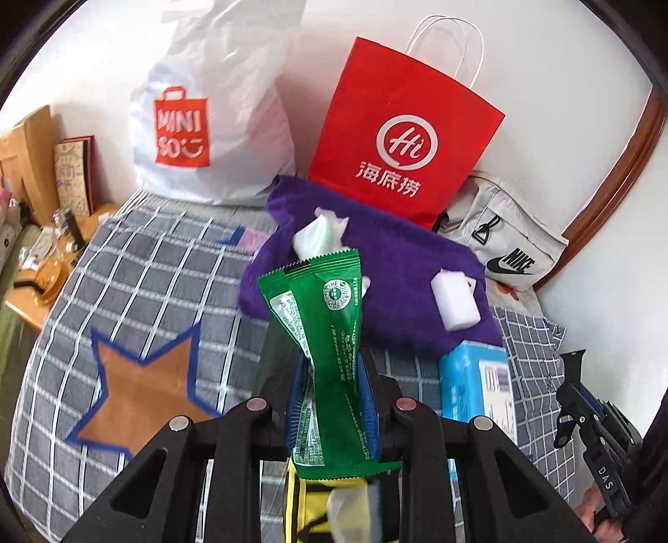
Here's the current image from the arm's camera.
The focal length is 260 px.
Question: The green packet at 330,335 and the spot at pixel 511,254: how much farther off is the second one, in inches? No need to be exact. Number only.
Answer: 12

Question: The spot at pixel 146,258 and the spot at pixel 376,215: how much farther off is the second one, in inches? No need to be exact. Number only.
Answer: 6

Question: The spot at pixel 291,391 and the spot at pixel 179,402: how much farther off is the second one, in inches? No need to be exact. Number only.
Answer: 4

